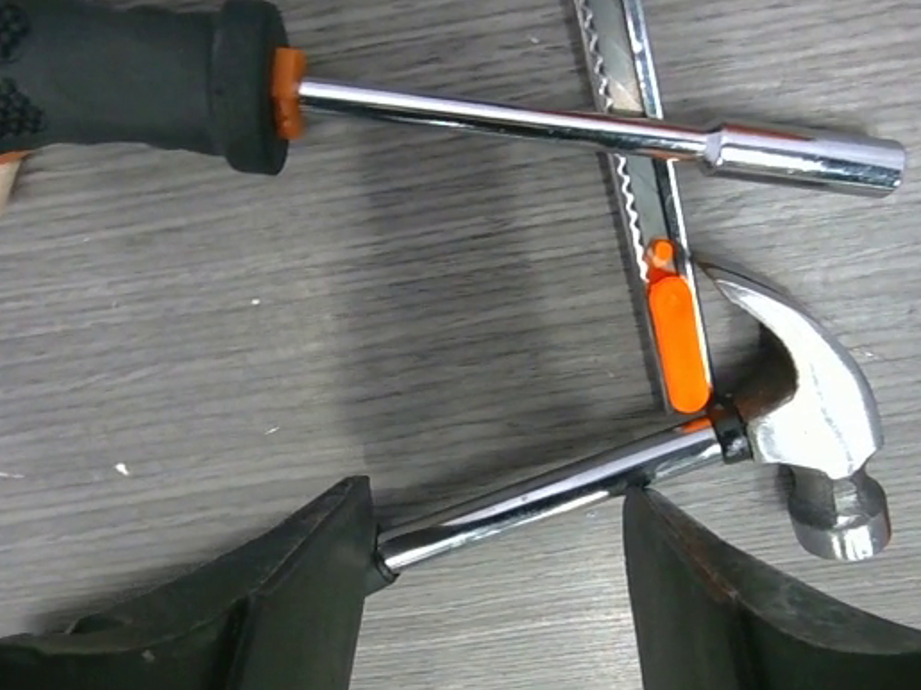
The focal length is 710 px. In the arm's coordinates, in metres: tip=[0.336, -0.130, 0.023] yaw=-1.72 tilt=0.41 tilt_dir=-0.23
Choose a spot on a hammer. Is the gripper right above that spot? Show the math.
Hammer: at (805, 415)
Where the gripper would land: (495, 469)
Offset right in the picture ~ 0.061 m
Offset up in the picture ~ 0.021 m
Picture right, in the arm's axes = (cos(yaw), sin(yaw)) = (cos(-1.72), sin(-1.72)) = (-0.149, -0.989)
Picture up, in the arm's axes = (-sin(yaw), cos(yaw)) = (0.989, -0.149)
Move = offset right * picture right + offset up * picture up = 0.061 * (-0.149, -0.989) + 0.021 * (0.989, -0.149) = (0.012, -0.063) m
Target = tip + move = (0.336, -0.130) + (0.012, -0.063) = (0.348, -0.193) m
Length of the move = sqrt(0.012**2 + (-0.063)**2) = 0.064 m
Lined up (within 0.02 m)? 0.064 >= 0.02, so no
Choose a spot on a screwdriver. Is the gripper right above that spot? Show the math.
Screwdriver: at (38, 70)
Where the gripper would land: (495, 469)
Offset right in the picture ~ -0.063 m
Offset up in the picture ~ 0.082 m
Picture right, in the arm's axes = (cos(yaw), sin(yaw)) = (cos(-1.72), sin(-1.72)) = (-0.149, -0.989)
Picture up, in the arm's axes = (-sin(yaw), cos(yaw)) = (0.989, -0.149)
Move = offset right * picture right + offset up * picture up = -0.063 * (-0.149, -0.989) + 0.082 * (0.989, -0.149) = (0.090, 0.050) m
Target = tip + move = (0.336, -0.130) + (0.090, 0.050) = (0.426, -0.080) m
Length of the move = sqrt(0.090**2 + 0.050**2) = 0.103 m
Lined up (within 0.02 m)? 0.103 >= 0.02, so no
